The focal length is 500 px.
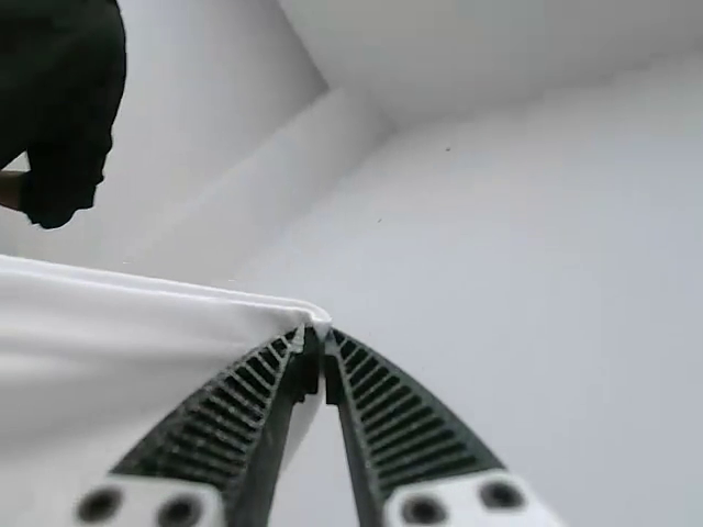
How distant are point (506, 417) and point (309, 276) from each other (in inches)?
17.09

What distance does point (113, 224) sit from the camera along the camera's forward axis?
94.5 centimetres

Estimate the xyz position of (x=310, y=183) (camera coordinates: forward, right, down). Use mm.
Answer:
(1009, -70, -148)

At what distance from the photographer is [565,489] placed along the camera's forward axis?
0.934 ft

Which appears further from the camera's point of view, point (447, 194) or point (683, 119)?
point (447, 194)

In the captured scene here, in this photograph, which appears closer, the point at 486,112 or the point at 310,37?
the point at 486,112

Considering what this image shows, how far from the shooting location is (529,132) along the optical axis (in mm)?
657

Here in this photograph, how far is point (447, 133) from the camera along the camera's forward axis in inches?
33.04

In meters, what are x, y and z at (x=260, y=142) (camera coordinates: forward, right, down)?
(1.030, -0.173, -0.237)

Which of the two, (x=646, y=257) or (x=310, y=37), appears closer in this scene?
(x=646, y=257)

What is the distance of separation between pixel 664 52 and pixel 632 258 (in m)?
0.326

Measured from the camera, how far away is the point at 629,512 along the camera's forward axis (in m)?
0.254

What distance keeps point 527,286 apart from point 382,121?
2.199 ft

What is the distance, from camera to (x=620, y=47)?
0.596 meters

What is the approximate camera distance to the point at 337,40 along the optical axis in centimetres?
95.4

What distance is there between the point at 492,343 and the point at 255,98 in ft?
2.570

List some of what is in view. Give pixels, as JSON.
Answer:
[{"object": "white shirt", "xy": [110, 361]}]

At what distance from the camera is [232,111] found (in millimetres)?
1000
